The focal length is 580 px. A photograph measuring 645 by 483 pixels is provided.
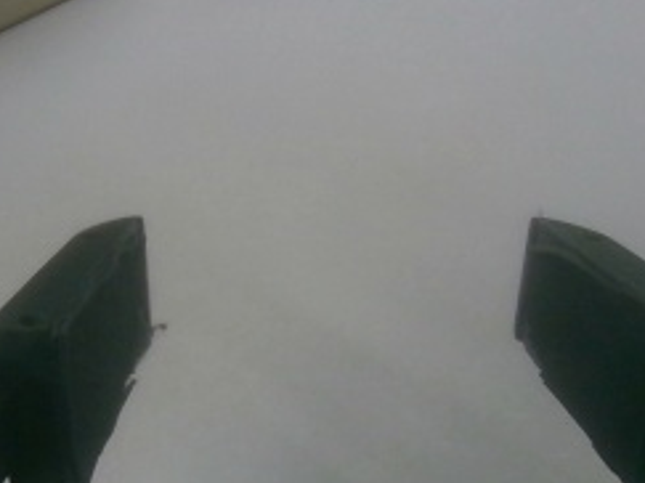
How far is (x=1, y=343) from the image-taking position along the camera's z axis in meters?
0.064

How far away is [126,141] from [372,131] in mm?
125

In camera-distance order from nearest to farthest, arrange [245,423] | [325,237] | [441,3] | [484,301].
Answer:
[245,423] → [484,301] → [325,237] → [441,3]

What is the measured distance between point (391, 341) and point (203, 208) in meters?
0.103

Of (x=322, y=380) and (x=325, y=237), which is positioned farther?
(x=325, y=237)

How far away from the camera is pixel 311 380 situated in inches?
7.31

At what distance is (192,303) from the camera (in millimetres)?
211

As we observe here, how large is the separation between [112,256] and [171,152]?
203 millimetres

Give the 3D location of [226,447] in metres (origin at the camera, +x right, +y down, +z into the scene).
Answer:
(-0.029, 0.061, 0.173)

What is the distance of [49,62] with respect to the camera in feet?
1.165

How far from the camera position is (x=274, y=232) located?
23.3cm

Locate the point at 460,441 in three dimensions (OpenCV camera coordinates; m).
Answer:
(0.039, 0.057, 0.169)

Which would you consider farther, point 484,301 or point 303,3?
point 303,3

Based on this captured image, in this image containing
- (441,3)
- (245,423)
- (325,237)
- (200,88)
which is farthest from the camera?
(441,3)

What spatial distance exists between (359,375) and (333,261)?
0.049m

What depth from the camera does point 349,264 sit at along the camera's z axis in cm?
21.8

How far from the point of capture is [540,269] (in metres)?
0.095

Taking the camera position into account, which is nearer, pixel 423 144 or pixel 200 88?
pixel 423 144

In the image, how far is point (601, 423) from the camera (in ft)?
0.272

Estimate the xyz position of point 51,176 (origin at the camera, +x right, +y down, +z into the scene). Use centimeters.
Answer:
(-13.3, -3.2, 27.2)

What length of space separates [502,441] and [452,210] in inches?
3.72

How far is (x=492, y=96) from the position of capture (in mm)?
284

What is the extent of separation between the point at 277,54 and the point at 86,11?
0.575 ft
